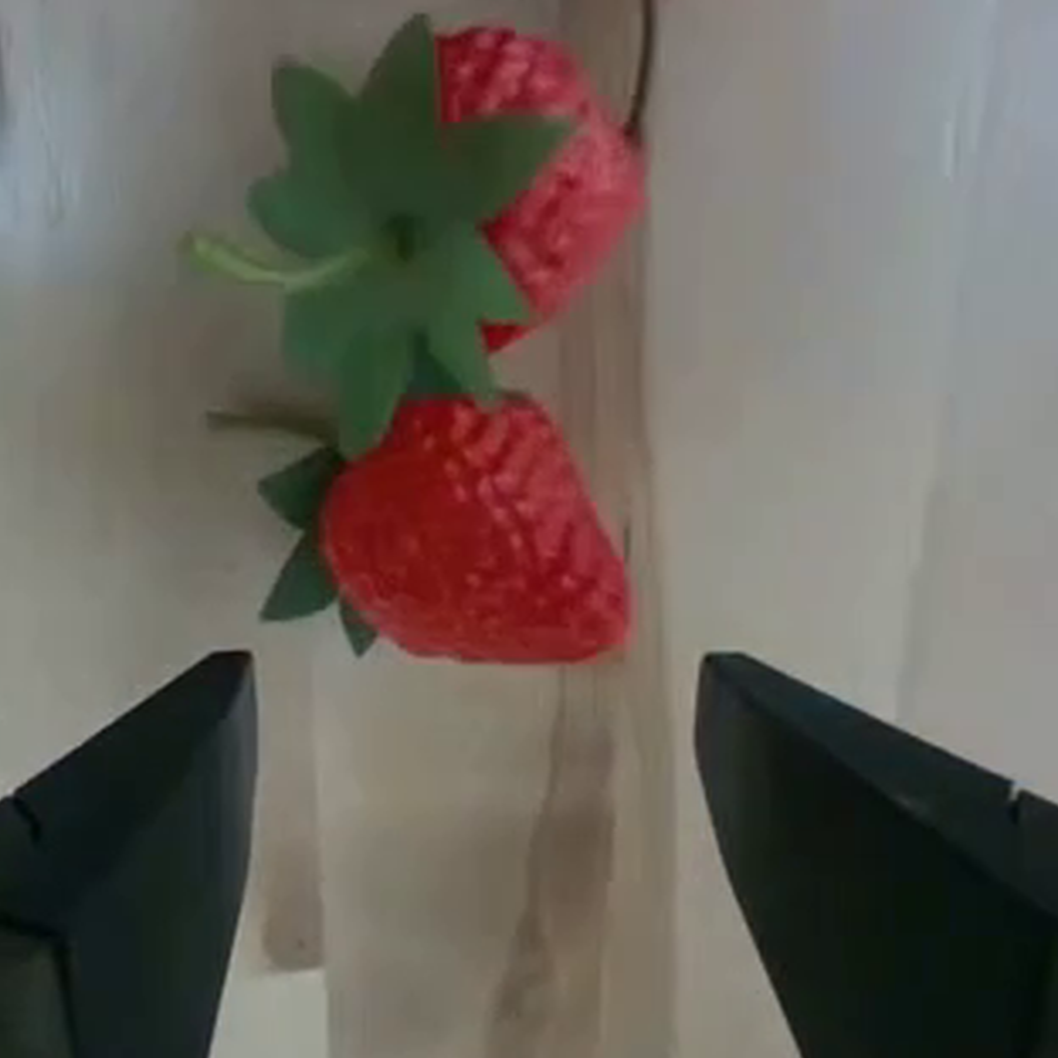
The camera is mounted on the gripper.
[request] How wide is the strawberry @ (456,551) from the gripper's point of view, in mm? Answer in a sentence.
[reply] To grasp the strawberry @ (456,551), the gripper must open about 33 millimeters.
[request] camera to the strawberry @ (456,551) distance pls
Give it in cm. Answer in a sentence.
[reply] The strawberry @ (456,551) has a depth from the camera of 11.9 centimeters.
